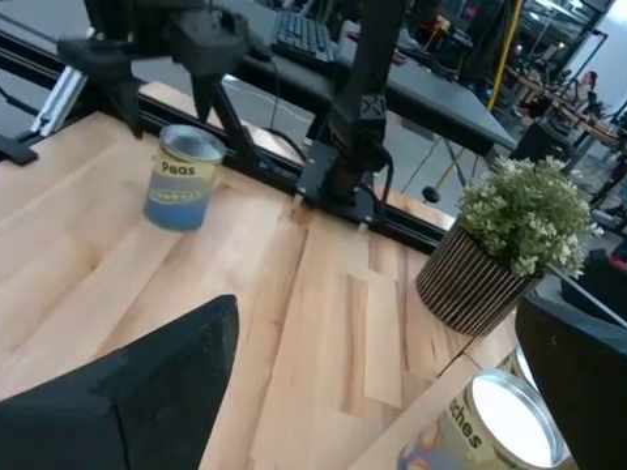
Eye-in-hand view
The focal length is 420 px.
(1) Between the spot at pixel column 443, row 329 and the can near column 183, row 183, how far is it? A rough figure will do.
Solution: 360 mm
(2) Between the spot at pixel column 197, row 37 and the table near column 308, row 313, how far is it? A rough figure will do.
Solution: 288 mm
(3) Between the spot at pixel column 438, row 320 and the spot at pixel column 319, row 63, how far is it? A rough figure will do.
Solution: 699 mm
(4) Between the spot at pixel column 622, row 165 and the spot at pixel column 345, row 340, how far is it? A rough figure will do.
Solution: 4772 mm
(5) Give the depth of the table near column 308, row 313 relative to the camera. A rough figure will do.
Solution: 462 mm
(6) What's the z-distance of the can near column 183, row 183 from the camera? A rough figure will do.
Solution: 448 mm
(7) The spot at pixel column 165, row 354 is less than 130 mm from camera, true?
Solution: yes
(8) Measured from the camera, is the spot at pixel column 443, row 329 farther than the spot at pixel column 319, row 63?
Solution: no
